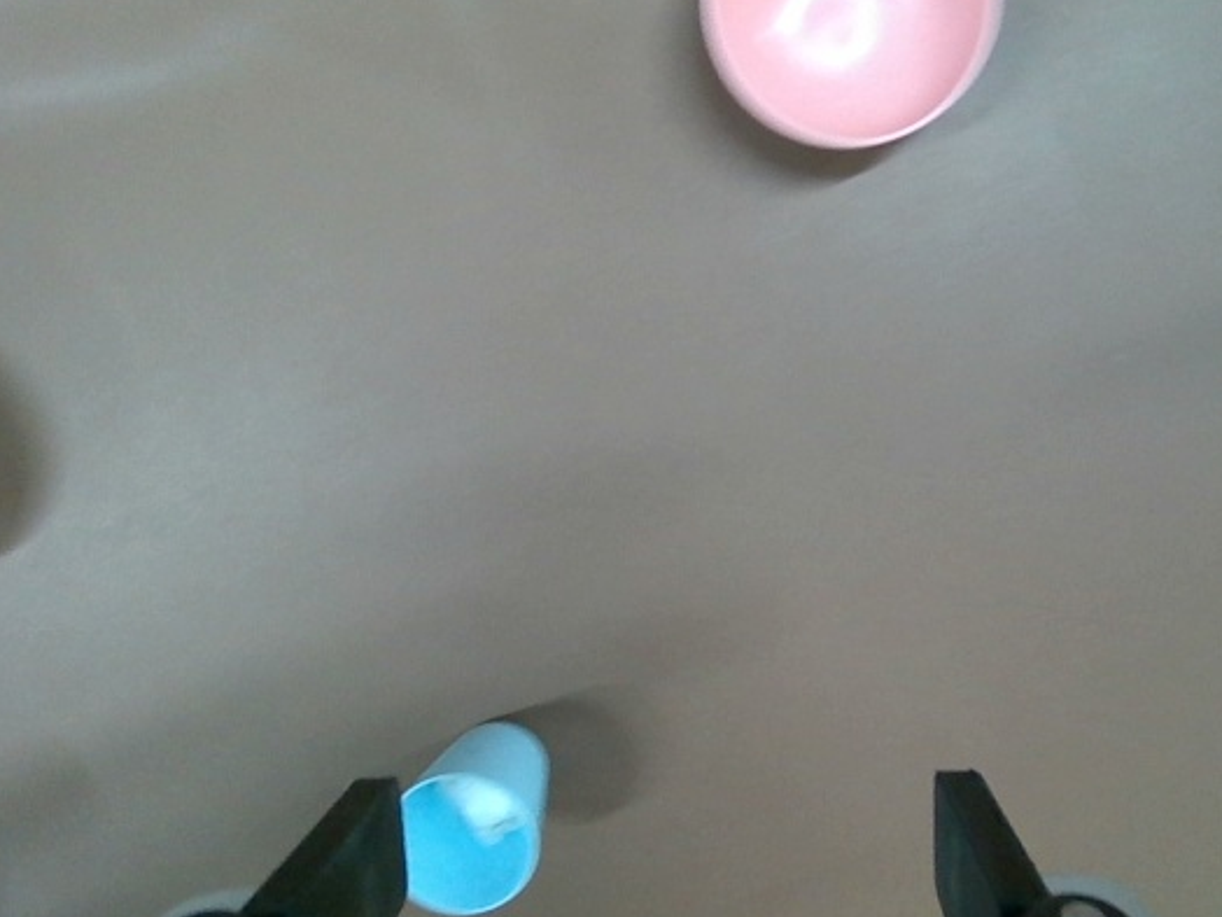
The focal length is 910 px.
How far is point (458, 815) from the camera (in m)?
0.471
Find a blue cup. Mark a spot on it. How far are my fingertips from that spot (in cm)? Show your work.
Where the fingertips would meet: at (673, 785), depth: about 16.4 cm
Blue cup: at (472, 815), depth: about 47.4 cm
Forward = object depth - fingertip depth = 47.4 - 16.4 = 31.0 cm
Right of the fingertips: about -12.7 cm
Down from the fingertips: about 13.0 cm
Total distance = sqrt(forward^2 + right^2 + down^2) = sqrt(31.0^2 + (-12.7)^2 + 13.0^2) = 35.9 cm
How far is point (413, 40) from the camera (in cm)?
46.2
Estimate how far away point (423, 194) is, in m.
0.475
